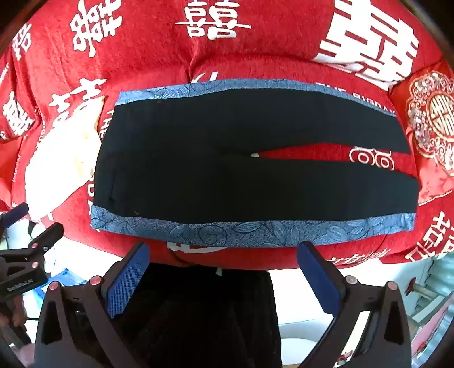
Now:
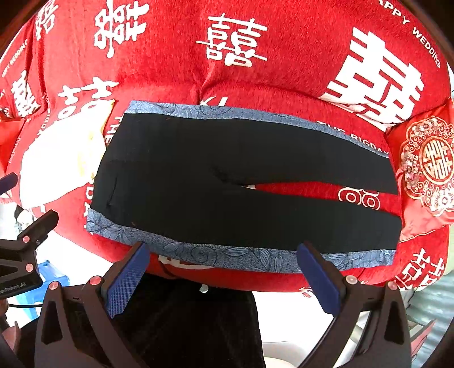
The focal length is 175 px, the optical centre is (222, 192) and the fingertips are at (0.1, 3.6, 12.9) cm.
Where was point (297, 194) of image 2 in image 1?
[305, 158]
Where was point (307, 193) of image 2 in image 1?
[316, 157]
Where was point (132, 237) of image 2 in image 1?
[136, 227]
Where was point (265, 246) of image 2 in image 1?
[277, 218]
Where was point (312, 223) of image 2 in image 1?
[325, 188]
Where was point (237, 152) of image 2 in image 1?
[234, 122]
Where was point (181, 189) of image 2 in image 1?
[180, 169]
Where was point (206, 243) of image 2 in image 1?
[214, 222]
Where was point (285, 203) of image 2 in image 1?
[293, 169]
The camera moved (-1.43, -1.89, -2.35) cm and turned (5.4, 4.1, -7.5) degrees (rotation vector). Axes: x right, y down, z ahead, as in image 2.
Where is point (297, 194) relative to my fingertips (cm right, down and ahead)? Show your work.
In image 1: (305, 158)
Lens distortion: small
With the camera's turn undone = (305, 158) rotated by (-5.4, -4.1, 7.5) degrees = (292, 185)
Disparity in y = 185 - 194 = -9 px, too small to triangulate
Depth by eye ≈ 33.0 cm
Right of the camera ≈ 14.9 cm
Down from the camera ≈ 0.3 cm
From the fingertips = (right, down, depth) - fingertips = (14.9, 0.3, 33.0) - (0.1, 3.6, 12.9) = (14.8, -3.3, 20.1) cm
Between the fingers? no
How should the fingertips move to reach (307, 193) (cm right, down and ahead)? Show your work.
In image 1: (316, 157)
Lens distortion: too large to triangulate
Depth by eye ≈ 33.0 cm
Right of the camera ≈ 17.3 cm
Down from the camera ≈ 0.3 cm
From the fingertips = (right, down, depth) - fingertips = (17.3, 0.3, 33.0) - (0.1, 3.6, 12.9) = (17.2, -3.3, 20.1) cm
Between the fingers? no
